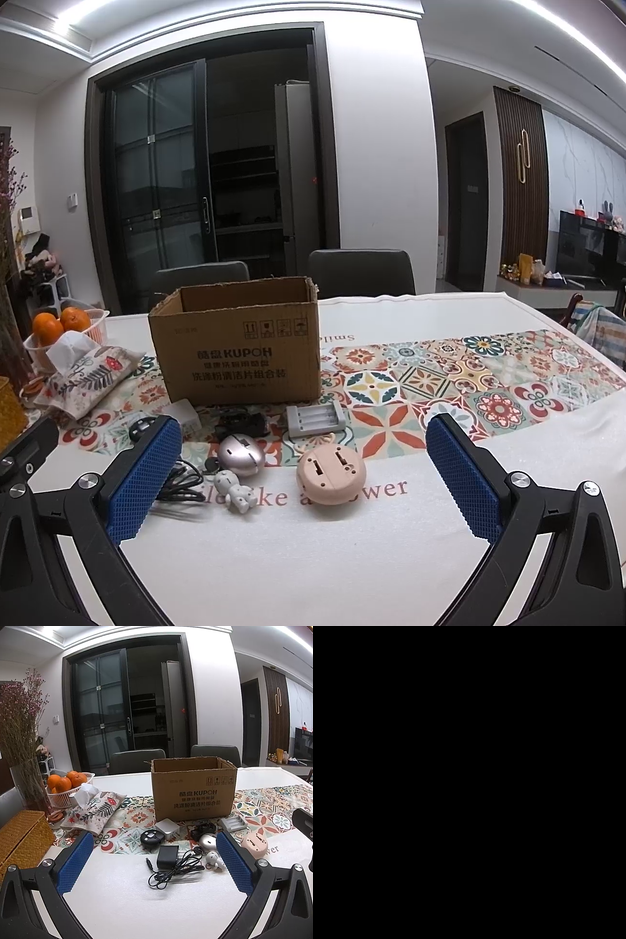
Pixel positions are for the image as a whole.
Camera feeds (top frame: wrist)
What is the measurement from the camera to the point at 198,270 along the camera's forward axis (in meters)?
0.91

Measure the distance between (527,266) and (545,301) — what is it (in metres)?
0.38

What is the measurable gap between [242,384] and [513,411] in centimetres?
40.7

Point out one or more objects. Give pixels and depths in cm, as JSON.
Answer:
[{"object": "cardboard box", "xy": [236, 347], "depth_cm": 38.2}]

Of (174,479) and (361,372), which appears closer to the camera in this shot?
(174,479)

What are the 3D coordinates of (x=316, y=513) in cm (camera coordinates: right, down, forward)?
(0.5, 19.8, 24.8)

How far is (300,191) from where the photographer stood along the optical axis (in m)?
1.72

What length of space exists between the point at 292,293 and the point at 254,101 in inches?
124.99

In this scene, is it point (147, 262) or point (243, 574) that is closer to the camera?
point (243, 574)

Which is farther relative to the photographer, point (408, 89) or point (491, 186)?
point (491, 186)

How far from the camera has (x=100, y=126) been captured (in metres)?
1.29

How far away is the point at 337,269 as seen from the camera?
1018 millimetres

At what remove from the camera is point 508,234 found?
2.36 meters

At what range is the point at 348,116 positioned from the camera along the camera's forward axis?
4.467 ft

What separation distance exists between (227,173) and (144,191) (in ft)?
6.31

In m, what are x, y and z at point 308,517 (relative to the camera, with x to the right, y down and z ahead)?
(-0.003, 0.201, 0.242)

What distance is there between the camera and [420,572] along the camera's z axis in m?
0.17

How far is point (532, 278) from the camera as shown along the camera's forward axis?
219.4cm
